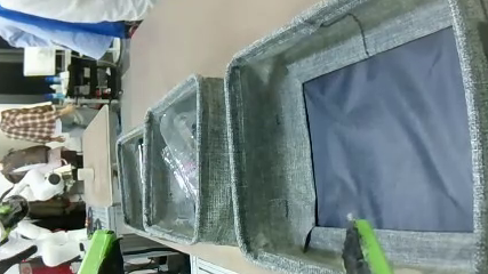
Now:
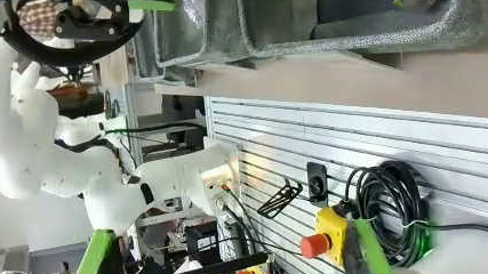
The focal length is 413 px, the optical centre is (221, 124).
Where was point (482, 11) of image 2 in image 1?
out of view
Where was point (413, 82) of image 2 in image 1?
out of view
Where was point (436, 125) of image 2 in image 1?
out of view
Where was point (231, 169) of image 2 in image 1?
out of view
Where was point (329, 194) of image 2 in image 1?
out of view
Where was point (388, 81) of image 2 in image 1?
out of view
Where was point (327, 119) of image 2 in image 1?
out of view
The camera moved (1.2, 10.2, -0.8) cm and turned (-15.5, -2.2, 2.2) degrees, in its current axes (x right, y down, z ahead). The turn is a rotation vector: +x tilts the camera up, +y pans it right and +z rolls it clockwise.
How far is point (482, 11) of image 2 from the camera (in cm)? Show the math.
Same point in image 1: out of view, so can't triangulate
Depth ≈ 22.9 cm
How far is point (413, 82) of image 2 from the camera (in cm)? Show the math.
Same point in image 1: out of view, so can't triangulate
Depth ≈ 35.6 cm
